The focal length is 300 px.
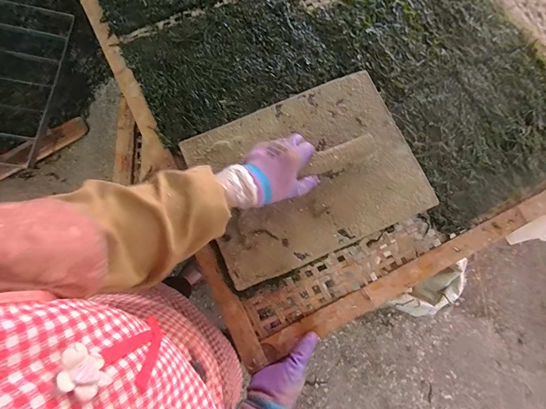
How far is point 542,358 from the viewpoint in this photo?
1.322m

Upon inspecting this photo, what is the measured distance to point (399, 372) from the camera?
4.179 ft

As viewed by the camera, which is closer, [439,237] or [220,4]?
[439,237]

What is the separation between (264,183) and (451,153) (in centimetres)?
36.0

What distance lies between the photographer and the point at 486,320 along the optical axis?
1.333 metres

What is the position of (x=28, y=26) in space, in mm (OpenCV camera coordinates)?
(-529, -386, 640)

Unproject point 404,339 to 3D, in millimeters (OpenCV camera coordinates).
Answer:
(587, 599, 1313)

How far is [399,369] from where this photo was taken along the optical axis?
127.7 centimetres

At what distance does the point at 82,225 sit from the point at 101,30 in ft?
1.698

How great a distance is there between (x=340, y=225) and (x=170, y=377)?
321mm

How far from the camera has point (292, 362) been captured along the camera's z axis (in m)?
0.431

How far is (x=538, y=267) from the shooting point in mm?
1431

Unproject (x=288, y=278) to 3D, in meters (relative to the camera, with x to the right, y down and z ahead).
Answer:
(0.026, 0.125, 0.499)

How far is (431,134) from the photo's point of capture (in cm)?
55.3

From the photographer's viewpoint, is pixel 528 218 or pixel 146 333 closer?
pixel 146 333

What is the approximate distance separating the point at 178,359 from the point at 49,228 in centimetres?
18.1

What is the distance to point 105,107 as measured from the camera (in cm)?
68.4

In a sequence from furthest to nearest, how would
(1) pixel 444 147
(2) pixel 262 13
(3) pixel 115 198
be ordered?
(2) pixel 262 13
(1) pixel 444 147
(3) pixel 115 198

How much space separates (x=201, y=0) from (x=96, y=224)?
53.4 cm

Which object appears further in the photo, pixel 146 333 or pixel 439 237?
pixel 439 237

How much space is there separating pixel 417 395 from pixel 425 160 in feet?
3.951

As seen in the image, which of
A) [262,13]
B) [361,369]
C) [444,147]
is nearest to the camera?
[444,147]

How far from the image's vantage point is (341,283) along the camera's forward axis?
0.499m
